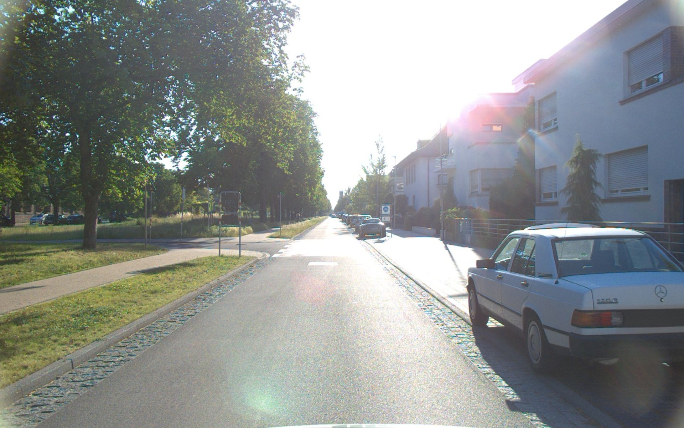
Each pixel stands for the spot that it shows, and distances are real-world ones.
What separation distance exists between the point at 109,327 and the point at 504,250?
17.4 ft

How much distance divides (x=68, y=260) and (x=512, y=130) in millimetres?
32318

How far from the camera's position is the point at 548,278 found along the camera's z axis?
5.63 meters

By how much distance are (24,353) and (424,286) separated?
27.8 feet

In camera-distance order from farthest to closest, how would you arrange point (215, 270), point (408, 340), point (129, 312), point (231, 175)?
point (231, 175) > point (215, 270) > point (129, 312) > point (408, 340)

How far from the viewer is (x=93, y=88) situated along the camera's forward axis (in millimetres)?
19288

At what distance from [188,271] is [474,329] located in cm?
940

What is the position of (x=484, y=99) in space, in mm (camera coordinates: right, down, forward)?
(9674, -7500, 40713)

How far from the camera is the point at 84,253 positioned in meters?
18.0

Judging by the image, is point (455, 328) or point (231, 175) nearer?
point (455, 328)

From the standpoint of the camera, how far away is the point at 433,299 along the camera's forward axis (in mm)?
10886

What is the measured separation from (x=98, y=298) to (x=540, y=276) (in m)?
7.63

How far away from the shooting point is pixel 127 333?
7625 millimetres

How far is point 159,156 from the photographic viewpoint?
21.8 metres

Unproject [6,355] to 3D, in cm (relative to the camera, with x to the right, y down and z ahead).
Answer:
(-369, 149, 622)

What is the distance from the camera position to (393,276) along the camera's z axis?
15.0m

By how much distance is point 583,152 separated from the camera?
1841 cm

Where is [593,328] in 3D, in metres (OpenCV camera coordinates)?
(2.12, 0.97, 4.96)

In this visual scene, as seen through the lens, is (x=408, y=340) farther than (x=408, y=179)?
No

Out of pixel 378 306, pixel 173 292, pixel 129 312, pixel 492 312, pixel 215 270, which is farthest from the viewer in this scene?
pixel 215 270

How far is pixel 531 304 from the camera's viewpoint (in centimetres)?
601

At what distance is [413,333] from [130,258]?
13.0 meters

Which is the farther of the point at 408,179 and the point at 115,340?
the point at 408,179
